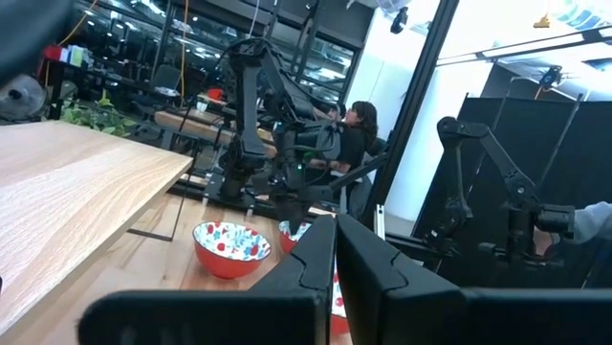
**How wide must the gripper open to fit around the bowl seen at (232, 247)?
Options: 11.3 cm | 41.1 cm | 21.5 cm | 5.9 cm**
11.3 cm

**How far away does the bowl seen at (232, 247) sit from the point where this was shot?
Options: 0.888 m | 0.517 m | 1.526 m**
0.517 m

